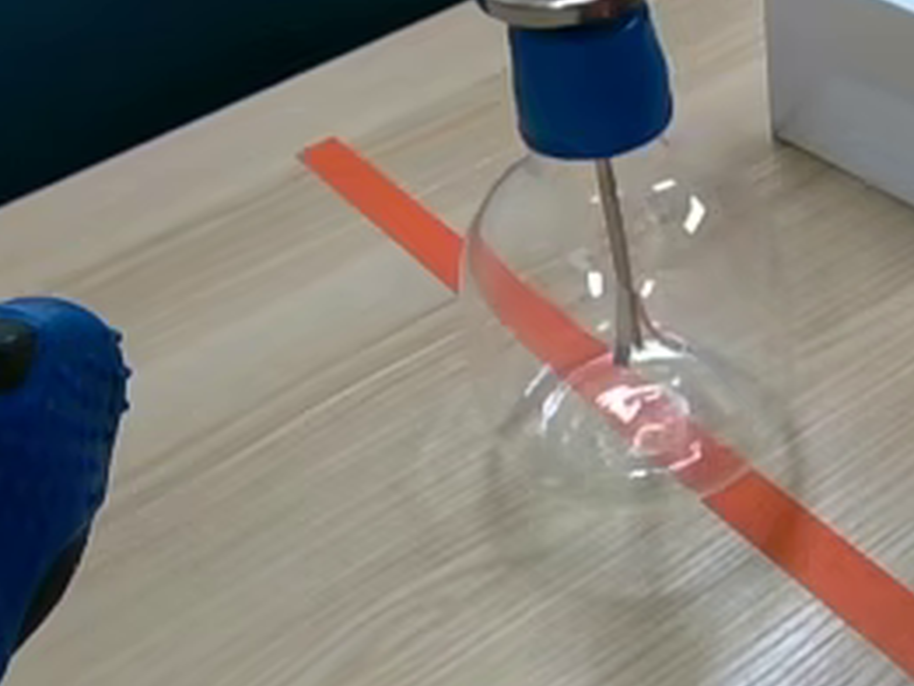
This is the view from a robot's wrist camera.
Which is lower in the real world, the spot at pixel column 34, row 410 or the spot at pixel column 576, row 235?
the spot at pixel column 576, row 235

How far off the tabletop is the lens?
0.294 m

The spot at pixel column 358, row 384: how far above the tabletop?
0.000 m

